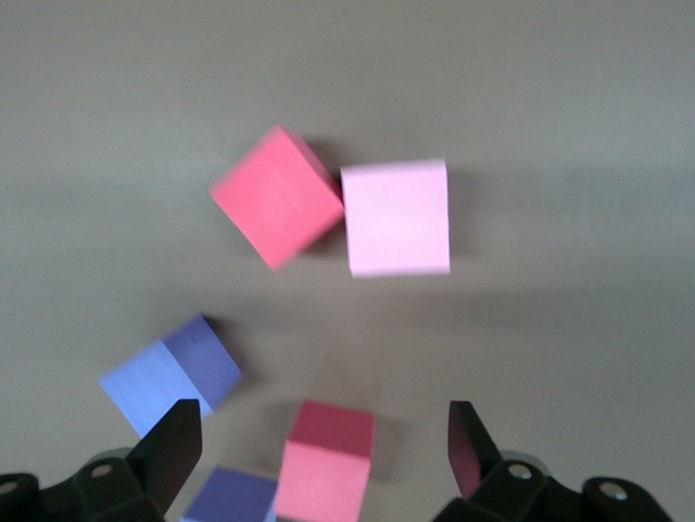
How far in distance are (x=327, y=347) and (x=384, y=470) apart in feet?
0.383

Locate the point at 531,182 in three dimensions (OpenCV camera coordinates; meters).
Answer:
(0.127, -0.059, 0.294)

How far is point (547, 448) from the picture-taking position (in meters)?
0.330

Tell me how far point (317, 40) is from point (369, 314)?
0.656 ft

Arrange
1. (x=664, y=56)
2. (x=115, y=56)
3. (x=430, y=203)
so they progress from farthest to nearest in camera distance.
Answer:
1. (x=115, y=56)
2. (x=664, y=56)
3. (x=430, y=203)

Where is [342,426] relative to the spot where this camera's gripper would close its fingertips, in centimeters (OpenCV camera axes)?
(0.4, 5.8, 14.9)

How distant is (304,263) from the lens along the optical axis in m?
0.322

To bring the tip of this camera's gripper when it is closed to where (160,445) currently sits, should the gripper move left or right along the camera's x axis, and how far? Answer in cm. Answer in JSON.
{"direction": "left", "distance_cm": 4.4}

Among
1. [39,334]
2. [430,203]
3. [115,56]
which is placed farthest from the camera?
[39,334]

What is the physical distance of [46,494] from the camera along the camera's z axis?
0.102 m

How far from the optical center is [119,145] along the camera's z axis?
318mm

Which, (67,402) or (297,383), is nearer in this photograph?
(297,383)

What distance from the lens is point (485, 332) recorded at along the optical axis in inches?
12.50

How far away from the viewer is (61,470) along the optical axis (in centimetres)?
38.0

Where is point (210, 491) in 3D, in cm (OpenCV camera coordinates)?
(-11.4, 18.2, 33.8)

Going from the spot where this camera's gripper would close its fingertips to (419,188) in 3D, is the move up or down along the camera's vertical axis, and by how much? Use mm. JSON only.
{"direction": "up", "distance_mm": 107}

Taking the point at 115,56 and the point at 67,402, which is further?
the point at 67,402

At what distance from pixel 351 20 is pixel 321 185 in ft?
0.415

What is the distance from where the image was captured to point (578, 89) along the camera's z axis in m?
0.280

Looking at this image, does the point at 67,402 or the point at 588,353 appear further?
the point at 67,402

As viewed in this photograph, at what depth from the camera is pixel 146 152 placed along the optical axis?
31.7cm

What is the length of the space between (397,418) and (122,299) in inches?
9.61

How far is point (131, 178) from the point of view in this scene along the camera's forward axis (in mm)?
322

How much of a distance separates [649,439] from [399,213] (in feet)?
0.887

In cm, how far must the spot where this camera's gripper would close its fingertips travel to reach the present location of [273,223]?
13.3

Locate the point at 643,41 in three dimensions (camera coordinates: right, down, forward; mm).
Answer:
(190, -145, 271)

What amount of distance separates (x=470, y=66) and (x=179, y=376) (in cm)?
28.8
